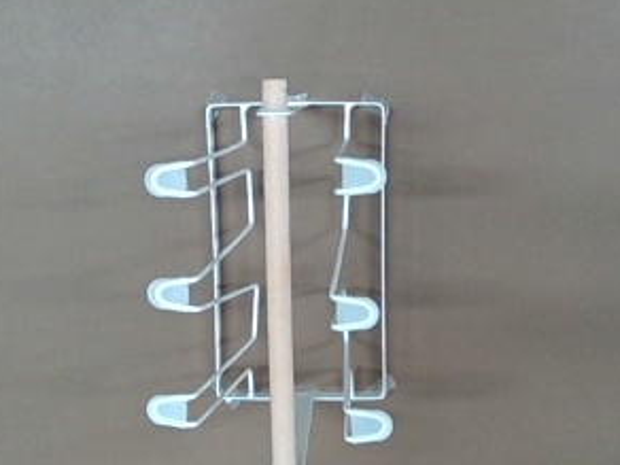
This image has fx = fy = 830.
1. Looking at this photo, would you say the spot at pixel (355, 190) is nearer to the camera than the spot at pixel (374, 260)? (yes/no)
yes
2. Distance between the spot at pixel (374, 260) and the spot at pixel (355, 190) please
18 cm
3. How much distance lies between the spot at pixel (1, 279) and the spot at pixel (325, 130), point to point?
28 cm
